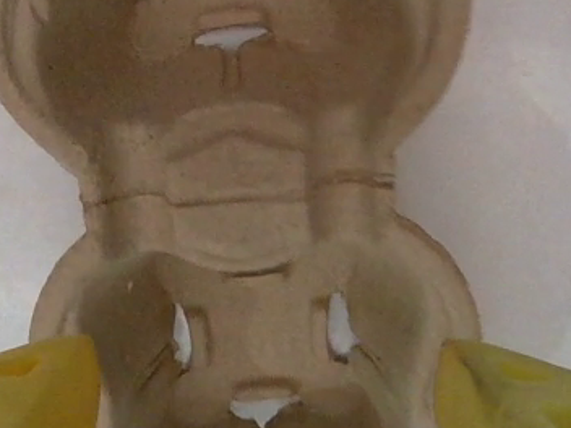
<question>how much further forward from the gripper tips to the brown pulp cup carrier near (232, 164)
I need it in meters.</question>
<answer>Looking down the gripper's axis, the fingertips are behind the brown pulp cup carrier near (232, 164) by 0.053 m.</answer>
